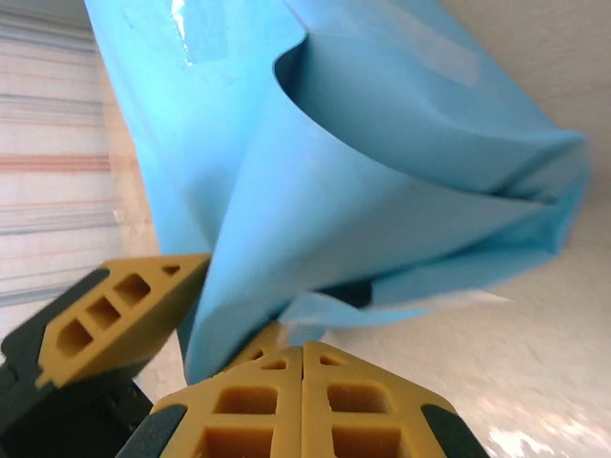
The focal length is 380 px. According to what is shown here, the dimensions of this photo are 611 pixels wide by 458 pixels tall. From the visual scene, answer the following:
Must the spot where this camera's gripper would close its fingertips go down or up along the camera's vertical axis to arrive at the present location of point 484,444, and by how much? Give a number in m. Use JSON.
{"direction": "down", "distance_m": 0.048}

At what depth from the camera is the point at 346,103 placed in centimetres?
8.1

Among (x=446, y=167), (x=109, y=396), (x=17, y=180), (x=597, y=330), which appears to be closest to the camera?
(x=446, y=167)

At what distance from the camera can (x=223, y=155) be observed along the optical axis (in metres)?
0.123

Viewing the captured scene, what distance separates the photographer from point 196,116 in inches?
4.88

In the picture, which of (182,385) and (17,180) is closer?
(182,385)

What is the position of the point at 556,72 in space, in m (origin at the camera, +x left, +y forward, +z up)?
(-0.075, 0.110, 0.045)

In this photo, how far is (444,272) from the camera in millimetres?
114

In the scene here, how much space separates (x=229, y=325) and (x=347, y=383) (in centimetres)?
5.0

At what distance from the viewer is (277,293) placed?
10.2 centimetres

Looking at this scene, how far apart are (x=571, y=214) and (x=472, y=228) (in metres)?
0.037

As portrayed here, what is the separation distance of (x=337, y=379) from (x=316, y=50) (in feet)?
0.222

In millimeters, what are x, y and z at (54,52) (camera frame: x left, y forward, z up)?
(452, 678, 316)

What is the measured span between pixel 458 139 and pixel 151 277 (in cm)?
11.2

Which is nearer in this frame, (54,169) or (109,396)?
(109,396)

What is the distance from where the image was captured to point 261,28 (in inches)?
3.71

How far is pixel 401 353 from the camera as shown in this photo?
16.9 centimetres

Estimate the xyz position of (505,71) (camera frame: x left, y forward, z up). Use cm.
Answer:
(-6.5, 12.0, 5.0)

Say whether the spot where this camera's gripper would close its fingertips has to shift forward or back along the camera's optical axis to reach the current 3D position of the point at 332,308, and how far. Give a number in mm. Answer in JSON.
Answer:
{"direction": "forward", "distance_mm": 25}

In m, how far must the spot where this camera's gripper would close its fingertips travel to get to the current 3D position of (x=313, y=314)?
0.030

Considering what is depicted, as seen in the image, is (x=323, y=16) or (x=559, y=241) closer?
(x=323, y=16)

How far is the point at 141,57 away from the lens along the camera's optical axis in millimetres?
128

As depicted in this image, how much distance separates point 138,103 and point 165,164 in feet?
0.083

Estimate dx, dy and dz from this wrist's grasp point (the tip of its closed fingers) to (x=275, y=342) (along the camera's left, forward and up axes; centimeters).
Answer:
(1.0, 3.2, -0.5)

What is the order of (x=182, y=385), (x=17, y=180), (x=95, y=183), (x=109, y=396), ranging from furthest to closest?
1. (x=95, y=183)
2. (x=17, y=180)
3. (x=182, y=385)
4. (x=109, y=396)

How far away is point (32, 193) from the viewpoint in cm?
63.6
